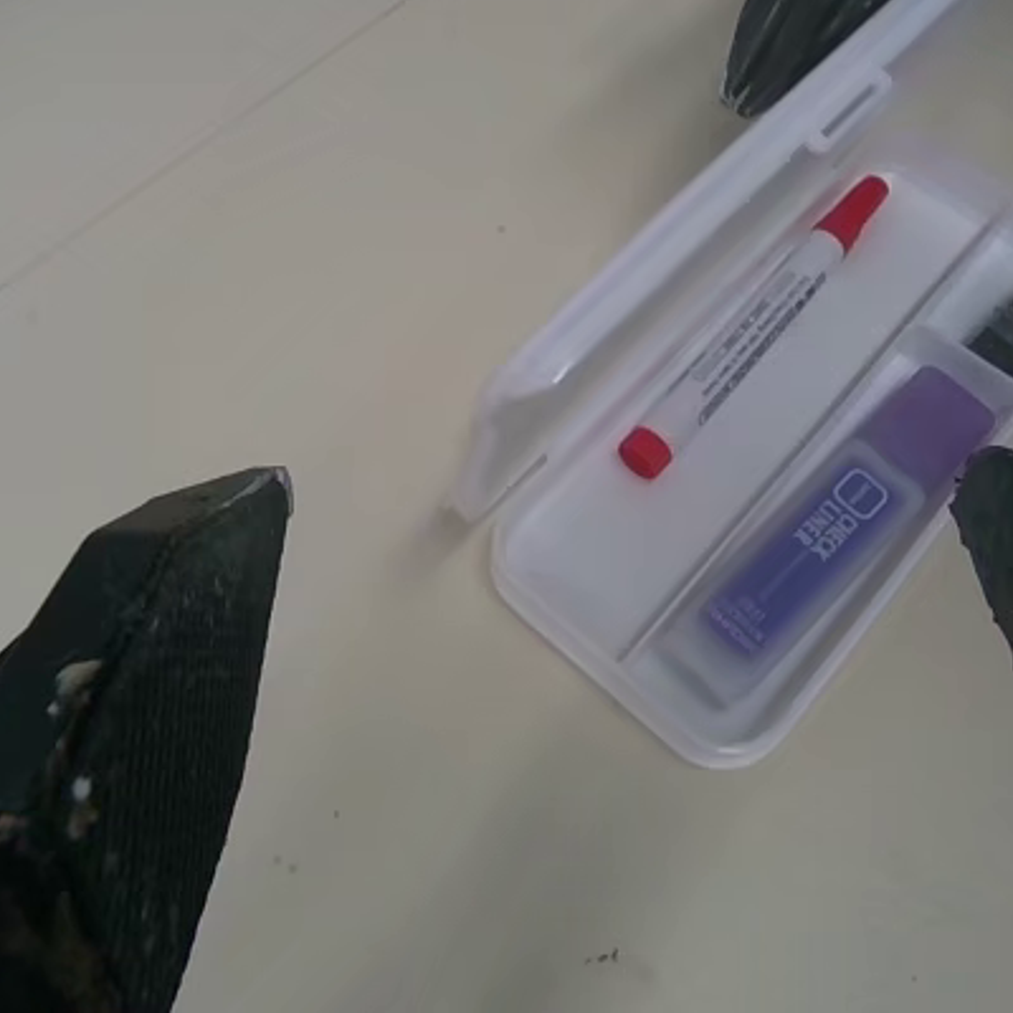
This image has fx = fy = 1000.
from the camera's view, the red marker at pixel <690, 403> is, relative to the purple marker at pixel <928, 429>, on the left.
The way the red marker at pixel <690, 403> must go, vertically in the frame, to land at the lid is up.
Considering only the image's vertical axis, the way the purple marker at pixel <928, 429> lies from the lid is down.
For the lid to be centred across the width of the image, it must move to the left.
